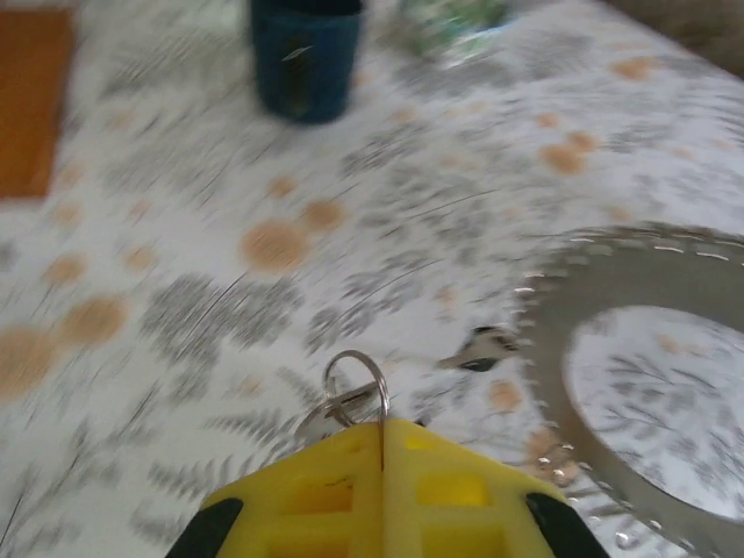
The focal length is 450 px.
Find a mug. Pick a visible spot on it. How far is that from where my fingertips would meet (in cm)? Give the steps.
Where the fingertips would meet: at (384, 445), depth ≈ 9.4 cm
Mug: at (306, 40), depth ≈ 29.2 cm
Ahead = object depth − fingertip depth = 29.2 − 9.4 = 19.8 cm
Right of the fingertips ≈ -4.7 cm
Down from the fingertips ≈ -19.0 cm
Total distance = √(ahead² + right² + down²) = √(19.8² + (-4.7)² + (-19.0)²) = 27.8 cm
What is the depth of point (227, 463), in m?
0.21
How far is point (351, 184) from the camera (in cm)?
32.9
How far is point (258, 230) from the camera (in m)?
0.29
